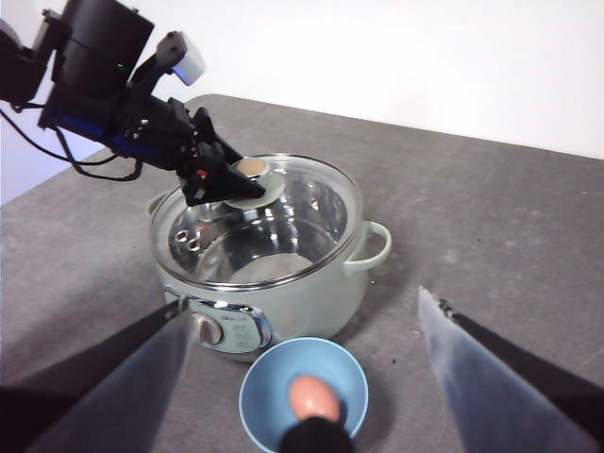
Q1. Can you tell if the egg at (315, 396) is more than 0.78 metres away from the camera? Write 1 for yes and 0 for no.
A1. 0

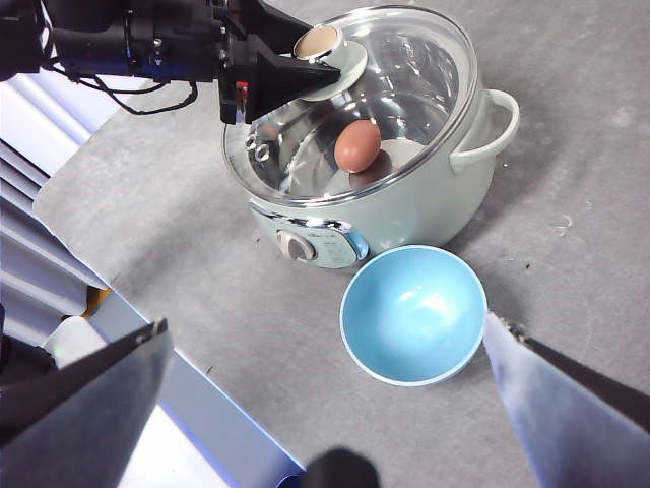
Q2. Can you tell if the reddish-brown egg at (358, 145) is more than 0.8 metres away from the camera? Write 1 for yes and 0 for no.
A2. 0

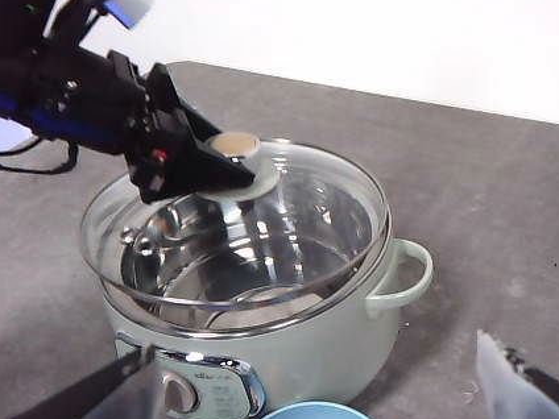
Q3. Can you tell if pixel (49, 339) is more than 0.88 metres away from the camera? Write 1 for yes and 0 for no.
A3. 0

